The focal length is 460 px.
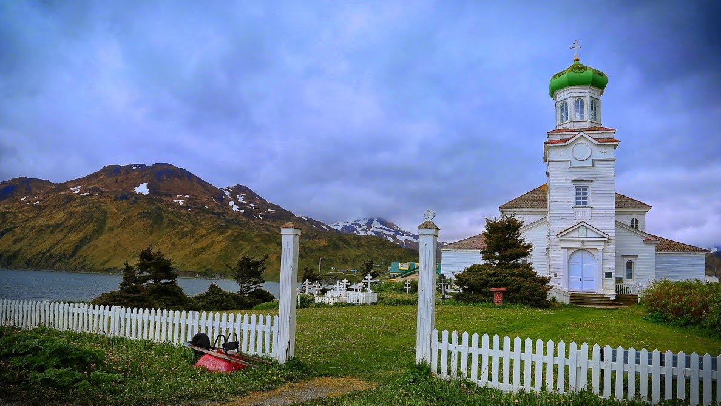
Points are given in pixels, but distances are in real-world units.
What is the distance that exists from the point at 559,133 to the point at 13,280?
168ft

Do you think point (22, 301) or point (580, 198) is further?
point (580, 198)

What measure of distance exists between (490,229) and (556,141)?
372 inches

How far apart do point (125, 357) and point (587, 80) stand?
33.4m

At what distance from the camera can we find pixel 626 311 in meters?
21.3

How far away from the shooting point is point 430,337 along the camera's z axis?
8.37 meters

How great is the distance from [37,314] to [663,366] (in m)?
15.5

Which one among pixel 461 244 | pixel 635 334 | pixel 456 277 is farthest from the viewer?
pixel 461 244

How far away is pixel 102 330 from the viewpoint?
1239 cm

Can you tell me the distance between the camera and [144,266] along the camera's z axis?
18.1m

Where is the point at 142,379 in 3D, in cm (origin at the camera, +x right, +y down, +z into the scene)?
(-375, 305, 792)

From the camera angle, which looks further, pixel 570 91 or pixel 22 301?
pixel 570 91

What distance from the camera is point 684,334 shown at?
13.3 meters

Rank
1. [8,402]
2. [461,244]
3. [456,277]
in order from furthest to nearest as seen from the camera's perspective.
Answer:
[461,244], [456,277], [8,402]

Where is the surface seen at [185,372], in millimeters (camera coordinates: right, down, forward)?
(-3224, 3126, 8472)

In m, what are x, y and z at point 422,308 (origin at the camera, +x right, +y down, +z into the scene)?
(1.15, 1.97, 8.50)

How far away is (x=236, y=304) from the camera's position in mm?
24584

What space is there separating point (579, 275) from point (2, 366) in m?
29.7

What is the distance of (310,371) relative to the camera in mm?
9203

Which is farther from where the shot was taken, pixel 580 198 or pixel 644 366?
pixel 580 198

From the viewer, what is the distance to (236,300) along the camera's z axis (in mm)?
24822

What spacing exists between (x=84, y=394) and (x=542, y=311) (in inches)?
754

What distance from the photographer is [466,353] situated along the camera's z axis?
26.0 feet
